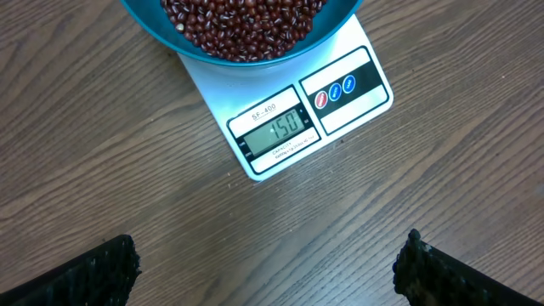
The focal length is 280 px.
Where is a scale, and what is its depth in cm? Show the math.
Pixel: (287, 105)
Endpoints: (216, 120), (367, 37)
Size in pixels = √((367 − 216)² + (120 − 37)²) = 172 px
Actual size ≈ 15.1 cm
Distance from the camera = focal length × actual size / size in pixels = 280 × 15.1 / 172 = 24.6 cm
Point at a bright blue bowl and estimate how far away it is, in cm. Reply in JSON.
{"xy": [324, 20], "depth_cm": 20.4}
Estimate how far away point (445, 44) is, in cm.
26.7
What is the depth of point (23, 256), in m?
0.252
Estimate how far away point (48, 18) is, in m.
0.249
